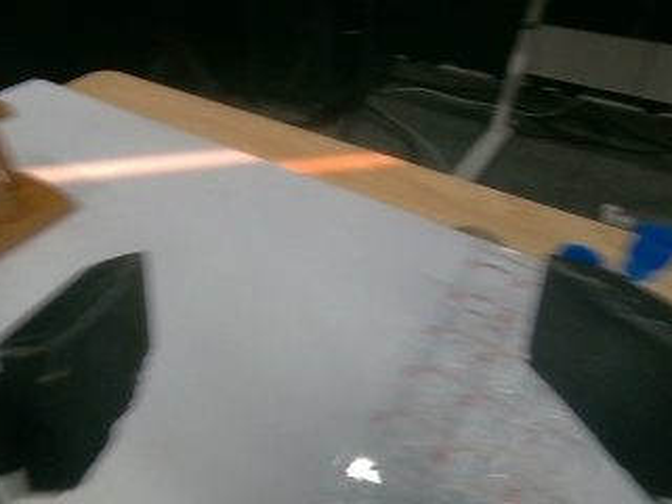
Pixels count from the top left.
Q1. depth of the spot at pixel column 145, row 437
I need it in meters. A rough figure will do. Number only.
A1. 0.23

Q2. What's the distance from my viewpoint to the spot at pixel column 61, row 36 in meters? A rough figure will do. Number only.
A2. 1.20

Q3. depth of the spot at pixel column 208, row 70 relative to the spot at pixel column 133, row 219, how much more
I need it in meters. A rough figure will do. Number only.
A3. 1.21

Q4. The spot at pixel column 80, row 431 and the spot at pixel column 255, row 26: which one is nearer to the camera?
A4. spot at pixel column 80, row 431

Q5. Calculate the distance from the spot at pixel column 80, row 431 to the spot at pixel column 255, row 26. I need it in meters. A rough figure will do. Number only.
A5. 1.58

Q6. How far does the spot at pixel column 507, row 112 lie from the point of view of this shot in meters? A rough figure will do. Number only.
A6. 1.59

